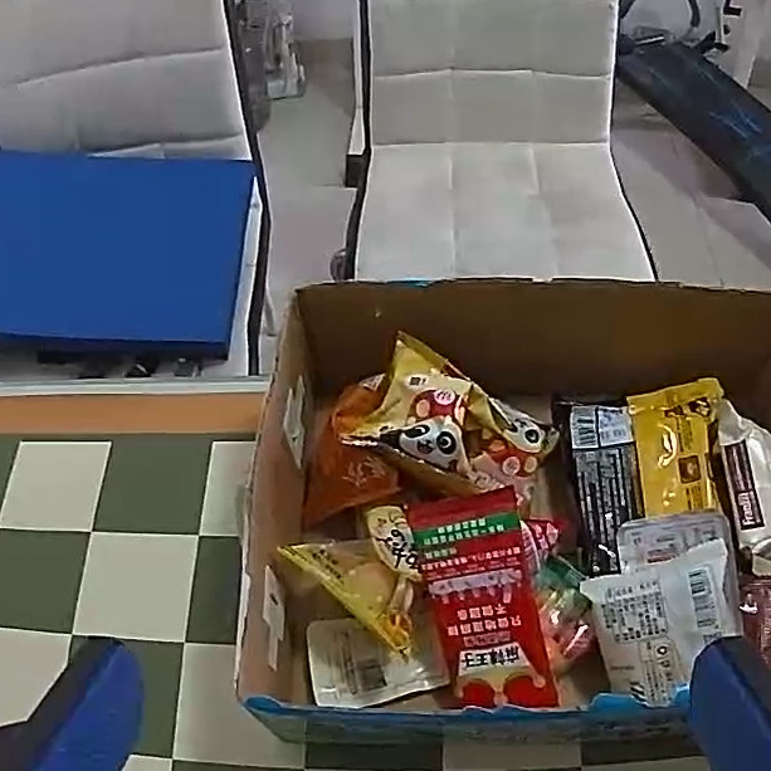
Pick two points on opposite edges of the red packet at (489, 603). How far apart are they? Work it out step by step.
Physical size ≈ 5.2 cm
Edges: (432, 616), (531, 595)
Size in pixels = √((531 − 432)² + (616 − 595)²) = 101 px
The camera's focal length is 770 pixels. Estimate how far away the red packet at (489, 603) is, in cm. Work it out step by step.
Depth = focal length × physical size / size in pixels = 770 × 5.2 / 101 = 39.6 cm
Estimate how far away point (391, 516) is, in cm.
41.5
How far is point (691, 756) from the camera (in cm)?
38.7
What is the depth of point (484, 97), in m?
1.095
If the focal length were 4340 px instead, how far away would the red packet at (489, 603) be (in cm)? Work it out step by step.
Depth = focal length × physical size / size in pixels = 4340 × 5.2 / 101 = 223.4 cm
